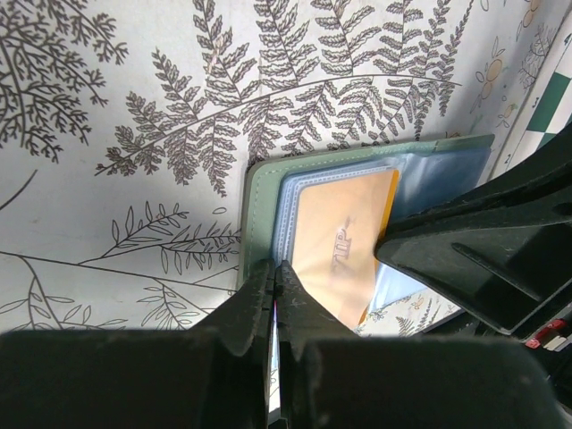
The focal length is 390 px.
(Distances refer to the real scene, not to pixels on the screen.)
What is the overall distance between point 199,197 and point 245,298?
0.122ft

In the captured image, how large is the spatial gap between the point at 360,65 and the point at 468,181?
0.114 m

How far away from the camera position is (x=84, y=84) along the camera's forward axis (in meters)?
0.085

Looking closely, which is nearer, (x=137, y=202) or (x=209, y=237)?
(x=137, y=202)

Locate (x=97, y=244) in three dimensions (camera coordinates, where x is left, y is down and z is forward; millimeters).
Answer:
(52, 8, 104)

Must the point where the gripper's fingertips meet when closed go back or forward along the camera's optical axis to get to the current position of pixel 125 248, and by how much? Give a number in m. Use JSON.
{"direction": "back", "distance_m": 0.038}

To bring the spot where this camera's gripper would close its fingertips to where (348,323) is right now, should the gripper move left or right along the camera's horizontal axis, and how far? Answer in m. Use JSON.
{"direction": "right", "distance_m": 0.037}

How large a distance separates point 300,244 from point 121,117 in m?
0.081

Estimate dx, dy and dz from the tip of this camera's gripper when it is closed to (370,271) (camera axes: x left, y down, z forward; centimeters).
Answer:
(-4.6, 0.7, 3.9)

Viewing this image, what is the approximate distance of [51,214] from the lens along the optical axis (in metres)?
0.093

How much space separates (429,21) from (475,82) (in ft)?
0.186

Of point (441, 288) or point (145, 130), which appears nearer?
point (145, 130)

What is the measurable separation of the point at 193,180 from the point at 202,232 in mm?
20

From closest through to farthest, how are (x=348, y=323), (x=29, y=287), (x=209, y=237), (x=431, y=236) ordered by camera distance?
(x=29, y=287) < (x=209, y=237) < (x=431, y=236) < (x=348, y=323)

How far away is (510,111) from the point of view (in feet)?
0.751

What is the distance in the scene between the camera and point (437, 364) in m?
0.032

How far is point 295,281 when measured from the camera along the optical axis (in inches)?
4.52

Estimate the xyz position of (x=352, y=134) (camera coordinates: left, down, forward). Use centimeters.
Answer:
(-2.6, -3.1, 14.9)

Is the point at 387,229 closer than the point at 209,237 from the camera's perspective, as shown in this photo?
No

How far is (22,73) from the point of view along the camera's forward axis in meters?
0.077

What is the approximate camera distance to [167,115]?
10.0 cm

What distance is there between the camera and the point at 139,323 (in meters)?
0.127

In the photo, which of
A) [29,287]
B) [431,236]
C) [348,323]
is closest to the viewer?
[29,287]

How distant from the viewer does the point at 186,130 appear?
106mm

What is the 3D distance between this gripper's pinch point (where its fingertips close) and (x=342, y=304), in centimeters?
5.4

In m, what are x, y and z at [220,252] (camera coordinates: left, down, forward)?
(0.023, 0.013, 0.135)

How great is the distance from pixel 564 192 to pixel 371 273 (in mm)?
89
